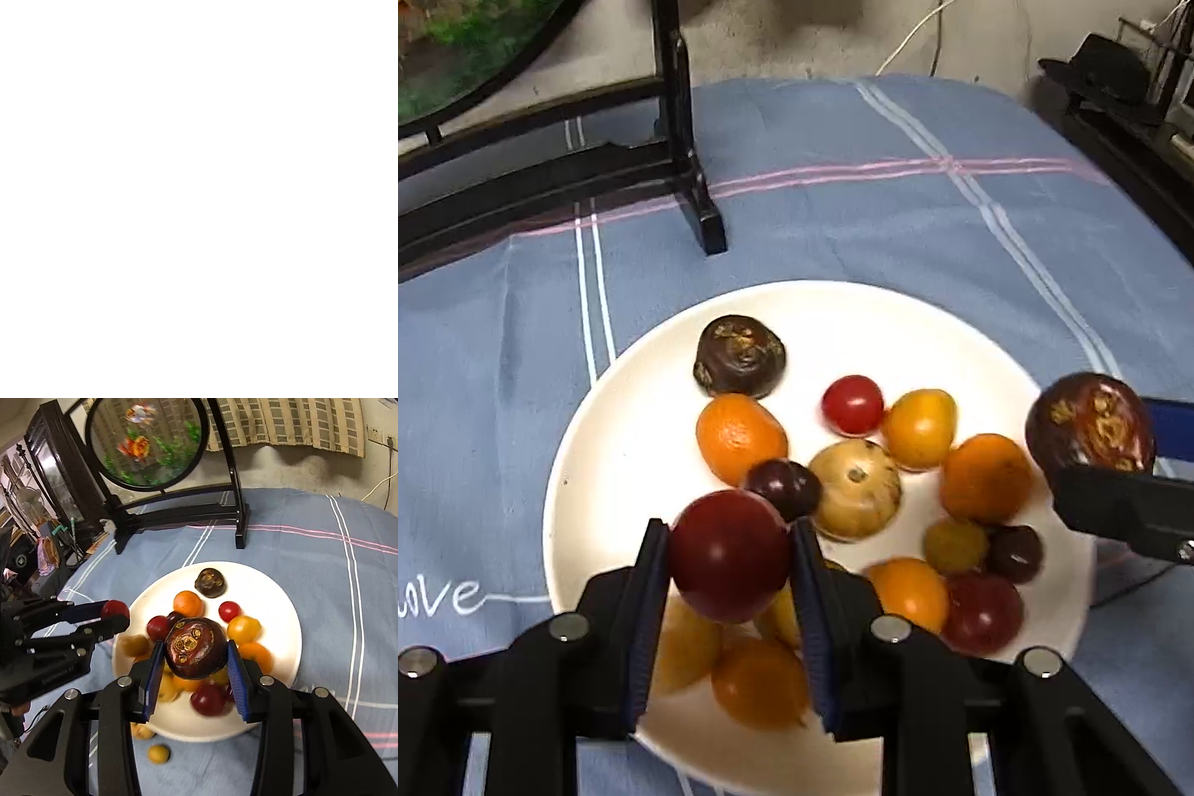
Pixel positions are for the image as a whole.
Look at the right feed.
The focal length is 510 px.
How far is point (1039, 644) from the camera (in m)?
0.176
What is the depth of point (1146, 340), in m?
0.278
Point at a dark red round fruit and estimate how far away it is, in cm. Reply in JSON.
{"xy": [727, 552], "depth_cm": 10.7}
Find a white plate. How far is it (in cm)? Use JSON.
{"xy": [628, 407], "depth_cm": 25.0}
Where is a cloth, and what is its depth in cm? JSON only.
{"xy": [893, 207], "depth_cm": 35.5}
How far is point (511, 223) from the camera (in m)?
0.373
